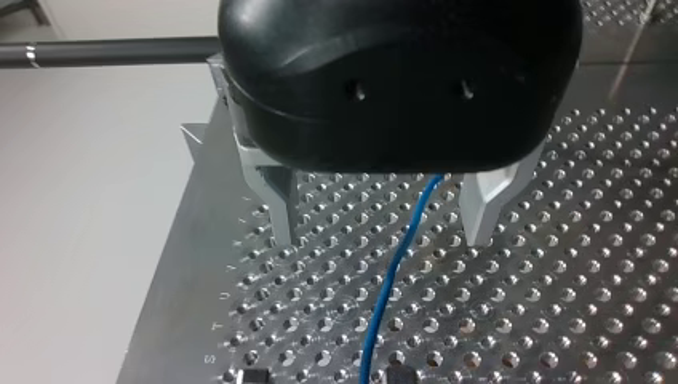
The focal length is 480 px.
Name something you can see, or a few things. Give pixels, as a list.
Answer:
- blue cable (382, 295)

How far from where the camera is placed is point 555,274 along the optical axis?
11.44 inches

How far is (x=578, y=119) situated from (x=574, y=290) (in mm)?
166

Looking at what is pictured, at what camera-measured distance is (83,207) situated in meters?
1.342

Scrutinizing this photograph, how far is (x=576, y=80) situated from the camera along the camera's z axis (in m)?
0.422

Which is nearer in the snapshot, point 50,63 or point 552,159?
point 552,159

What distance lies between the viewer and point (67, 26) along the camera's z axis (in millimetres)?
1741

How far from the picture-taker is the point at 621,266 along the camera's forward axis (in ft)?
0.968

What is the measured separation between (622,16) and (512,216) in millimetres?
308

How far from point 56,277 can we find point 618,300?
125.8 cm

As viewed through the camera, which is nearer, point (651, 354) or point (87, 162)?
point (651, 354)

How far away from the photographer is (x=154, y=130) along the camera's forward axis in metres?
1.534

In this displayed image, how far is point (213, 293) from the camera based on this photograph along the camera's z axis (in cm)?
30.0

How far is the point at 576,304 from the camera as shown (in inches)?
10.87

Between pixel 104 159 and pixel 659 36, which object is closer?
pixel 659 36

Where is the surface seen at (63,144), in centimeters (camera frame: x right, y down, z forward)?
(-87.2, -19.3, 151.2)

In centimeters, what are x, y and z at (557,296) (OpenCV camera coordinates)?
(12.2, 5.2, 28.0)

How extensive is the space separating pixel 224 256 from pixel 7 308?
43.32 inches
